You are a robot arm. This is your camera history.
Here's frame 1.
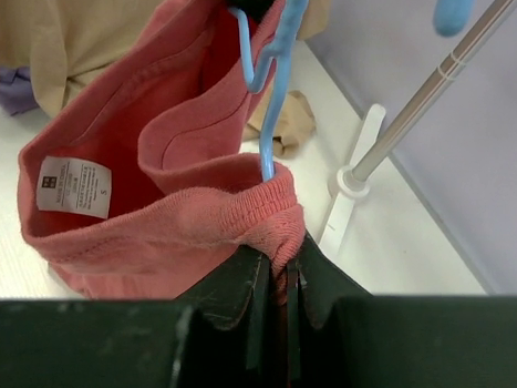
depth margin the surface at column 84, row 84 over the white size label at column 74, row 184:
34.6 cm
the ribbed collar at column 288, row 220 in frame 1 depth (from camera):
11.0 cm
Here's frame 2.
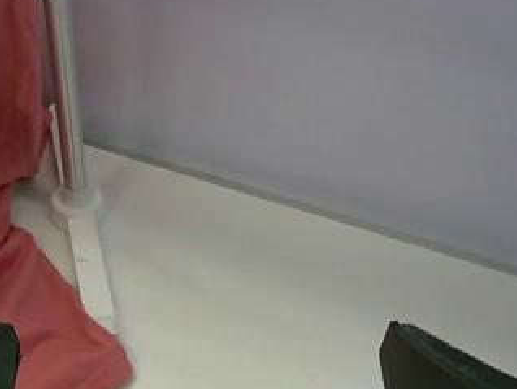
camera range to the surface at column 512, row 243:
77.0 cm
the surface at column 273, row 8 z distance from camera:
67.7 cm
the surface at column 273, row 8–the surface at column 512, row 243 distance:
38.4 cm
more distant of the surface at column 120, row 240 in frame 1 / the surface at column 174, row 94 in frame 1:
the surface at column 174, row 94 in frame 1
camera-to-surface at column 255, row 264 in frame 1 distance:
10.4 cm
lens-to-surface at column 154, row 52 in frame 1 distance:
18.4 cm
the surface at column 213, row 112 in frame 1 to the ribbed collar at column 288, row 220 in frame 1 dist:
9.0 cm
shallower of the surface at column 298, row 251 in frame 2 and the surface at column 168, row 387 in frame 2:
the surface at column 168, row 387 in frame 2
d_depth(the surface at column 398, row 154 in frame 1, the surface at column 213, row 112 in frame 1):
56.4 cm
